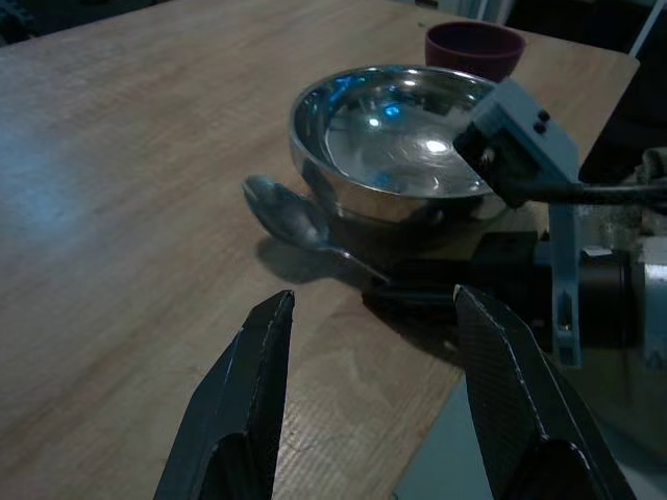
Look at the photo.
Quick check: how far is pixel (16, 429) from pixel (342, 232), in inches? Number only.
8
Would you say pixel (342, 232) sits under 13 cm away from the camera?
no
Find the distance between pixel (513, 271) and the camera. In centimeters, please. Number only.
20
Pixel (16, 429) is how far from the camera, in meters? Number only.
0.19
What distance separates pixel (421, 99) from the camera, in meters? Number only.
0.33
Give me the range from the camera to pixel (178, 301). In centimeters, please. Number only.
24
